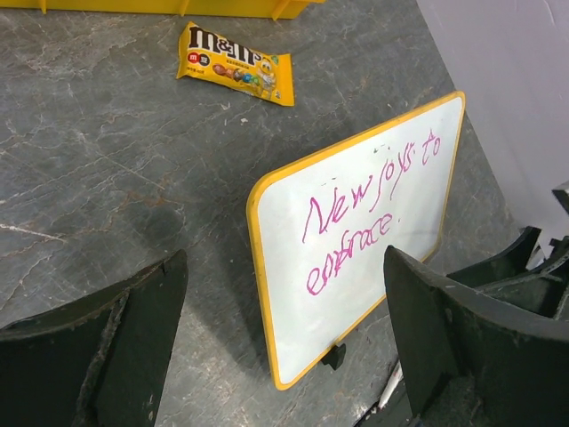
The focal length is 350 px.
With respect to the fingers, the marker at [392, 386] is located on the right.
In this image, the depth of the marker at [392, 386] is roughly 407 mm.
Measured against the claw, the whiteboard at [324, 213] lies right.
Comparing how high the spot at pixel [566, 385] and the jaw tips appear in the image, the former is lower.
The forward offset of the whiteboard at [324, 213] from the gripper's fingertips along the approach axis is 89 mm.
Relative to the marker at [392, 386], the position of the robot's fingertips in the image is higher.
